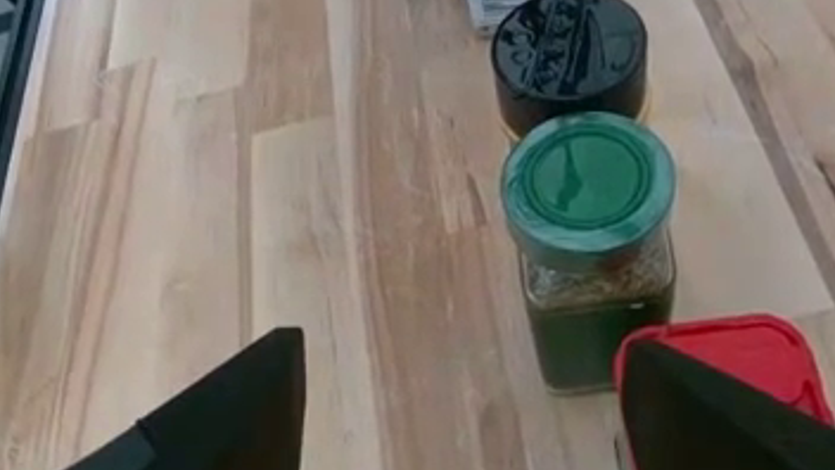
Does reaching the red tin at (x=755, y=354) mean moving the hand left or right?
right
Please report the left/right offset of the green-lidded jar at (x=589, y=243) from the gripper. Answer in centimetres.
3.7 centimetres right
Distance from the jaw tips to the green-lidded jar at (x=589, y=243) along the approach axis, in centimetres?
8.3 centimetres
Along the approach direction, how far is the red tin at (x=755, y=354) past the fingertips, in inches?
2.9 inches
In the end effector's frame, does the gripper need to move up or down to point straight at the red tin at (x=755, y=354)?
down
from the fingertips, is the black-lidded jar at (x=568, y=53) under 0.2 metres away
yep
